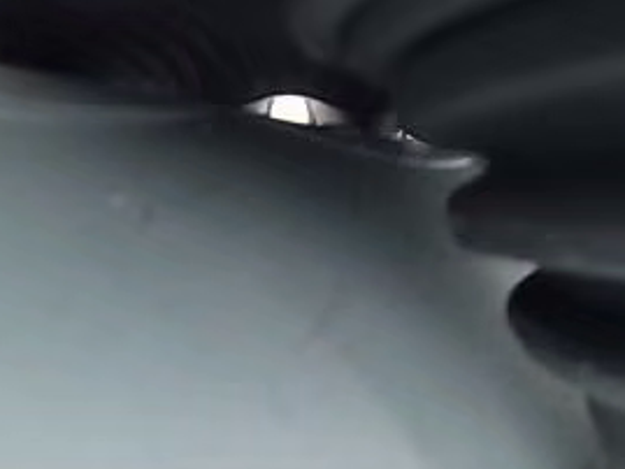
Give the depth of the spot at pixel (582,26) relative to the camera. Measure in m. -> 0.048 m
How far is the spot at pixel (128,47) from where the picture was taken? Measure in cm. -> 7.5 cm
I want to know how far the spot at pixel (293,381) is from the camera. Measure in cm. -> 6.2 cm
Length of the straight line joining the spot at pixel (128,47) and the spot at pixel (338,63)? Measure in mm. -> 22 mm
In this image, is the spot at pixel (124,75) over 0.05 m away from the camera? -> yes
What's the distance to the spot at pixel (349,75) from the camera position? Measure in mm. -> 73 mm
